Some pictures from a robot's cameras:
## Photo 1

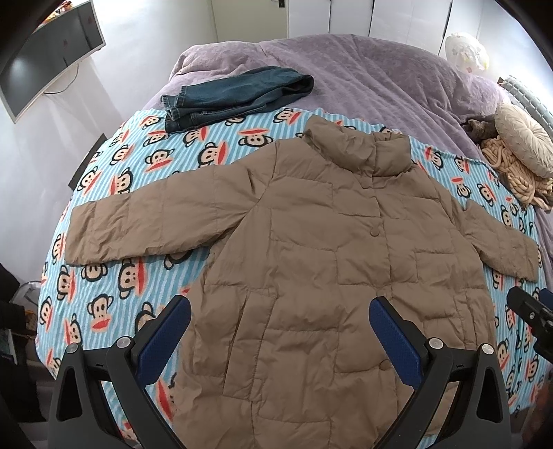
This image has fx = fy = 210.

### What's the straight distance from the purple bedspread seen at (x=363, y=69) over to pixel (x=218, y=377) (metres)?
1.129

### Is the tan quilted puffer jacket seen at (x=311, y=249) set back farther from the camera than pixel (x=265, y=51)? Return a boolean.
false

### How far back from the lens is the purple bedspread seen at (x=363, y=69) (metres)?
0.685

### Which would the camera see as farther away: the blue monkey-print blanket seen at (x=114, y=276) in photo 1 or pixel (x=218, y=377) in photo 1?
blue monkey-print blanket seen at (x=114, y=276) in photo 1

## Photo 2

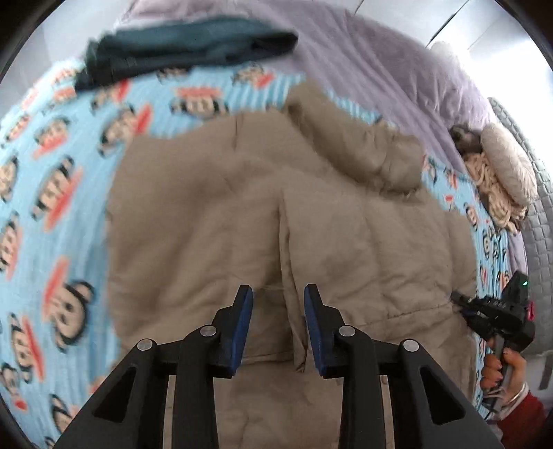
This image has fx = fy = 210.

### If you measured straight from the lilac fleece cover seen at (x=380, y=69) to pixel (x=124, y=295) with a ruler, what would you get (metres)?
0.889

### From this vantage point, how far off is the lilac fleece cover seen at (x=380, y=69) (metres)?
0.524

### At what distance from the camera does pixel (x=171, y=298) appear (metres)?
0.134

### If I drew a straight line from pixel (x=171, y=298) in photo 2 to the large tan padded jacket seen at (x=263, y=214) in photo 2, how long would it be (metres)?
0.094

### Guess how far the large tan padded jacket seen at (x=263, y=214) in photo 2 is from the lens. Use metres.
0.165

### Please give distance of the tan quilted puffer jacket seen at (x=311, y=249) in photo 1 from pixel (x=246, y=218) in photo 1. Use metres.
0.113

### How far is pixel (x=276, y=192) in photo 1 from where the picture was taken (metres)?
0.364

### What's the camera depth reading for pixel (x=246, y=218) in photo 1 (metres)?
0.338

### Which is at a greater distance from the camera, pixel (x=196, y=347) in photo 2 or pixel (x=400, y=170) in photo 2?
pixel (x=400, y=170) in photo 2

